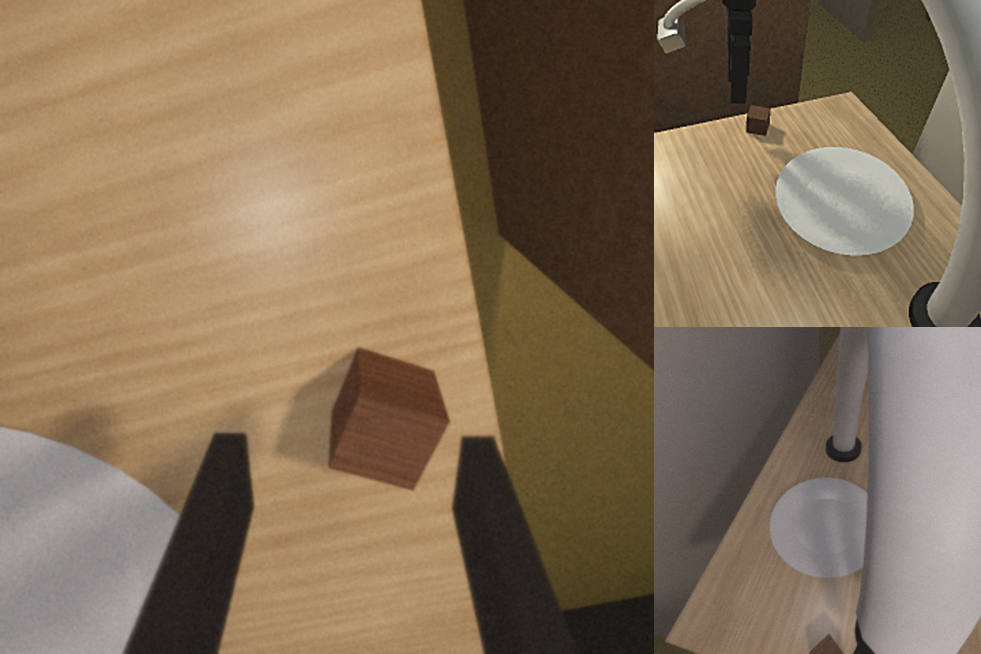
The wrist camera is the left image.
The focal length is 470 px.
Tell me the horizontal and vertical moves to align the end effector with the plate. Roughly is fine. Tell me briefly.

15 cm left and 14 cm down, roughly.

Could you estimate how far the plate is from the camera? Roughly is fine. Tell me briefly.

Around 25 cm.

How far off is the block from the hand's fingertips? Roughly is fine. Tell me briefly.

Roughly 6 cm.

